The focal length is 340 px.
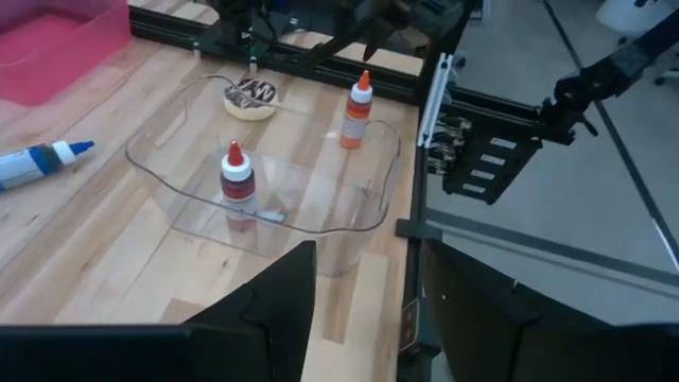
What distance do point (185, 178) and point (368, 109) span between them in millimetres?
262

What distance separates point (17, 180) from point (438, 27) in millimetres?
481

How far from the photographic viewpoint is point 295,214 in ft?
1.415

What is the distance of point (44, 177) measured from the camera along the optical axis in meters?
0.407

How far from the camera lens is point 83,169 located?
16.73 inches

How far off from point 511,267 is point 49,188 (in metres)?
1.579

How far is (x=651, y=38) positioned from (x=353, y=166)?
0.497m

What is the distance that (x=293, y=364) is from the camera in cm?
7.5

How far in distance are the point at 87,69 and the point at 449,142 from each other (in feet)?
2.132

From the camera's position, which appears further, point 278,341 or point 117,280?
point 117,280

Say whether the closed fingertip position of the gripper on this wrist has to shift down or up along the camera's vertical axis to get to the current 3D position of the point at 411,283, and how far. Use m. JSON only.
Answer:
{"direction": "down", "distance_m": 0.083}

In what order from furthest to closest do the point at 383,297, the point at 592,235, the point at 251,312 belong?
the point at 592,235 → the point at 383,297 → the point at 251,312

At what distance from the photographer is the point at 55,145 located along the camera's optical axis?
0.401 meters

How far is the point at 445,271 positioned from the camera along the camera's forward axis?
87mm

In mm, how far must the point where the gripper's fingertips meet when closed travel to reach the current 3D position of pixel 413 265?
317

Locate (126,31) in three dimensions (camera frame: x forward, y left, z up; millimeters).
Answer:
(605, 383, 291)

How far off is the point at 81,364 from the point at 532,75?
10.919 ft

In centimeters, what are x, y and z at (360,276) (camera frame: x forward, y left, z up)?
(39.0, -2.1, -9.3)

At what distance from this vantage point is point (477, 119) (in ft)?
2.064

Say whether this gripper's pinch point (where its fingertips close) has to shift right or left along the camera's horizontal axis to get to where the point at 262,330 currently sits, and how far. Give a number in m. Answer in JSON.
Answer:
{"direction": "left", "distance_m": 0.023}

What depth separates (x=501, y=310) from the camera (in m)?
0.064

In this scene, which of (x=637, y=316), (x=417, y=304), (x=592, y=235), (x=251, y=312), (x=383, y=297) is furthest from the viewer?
(x=592, y=235)

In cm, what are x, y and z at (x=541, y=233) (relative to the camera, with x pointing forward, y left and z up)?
(165.6, -97.0, -19.1)

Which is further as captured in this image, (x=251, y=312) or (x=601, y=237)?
(x=601, y=237)

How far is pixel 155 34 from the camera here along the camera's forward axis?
63.3 cm

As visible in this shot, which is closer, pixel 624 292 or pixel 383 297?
pixel 383 297

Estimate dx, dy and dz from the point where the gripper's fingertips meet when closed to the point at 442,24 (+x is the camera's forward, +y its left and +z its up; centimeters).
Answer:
(21.1, -8.5, 17.8)
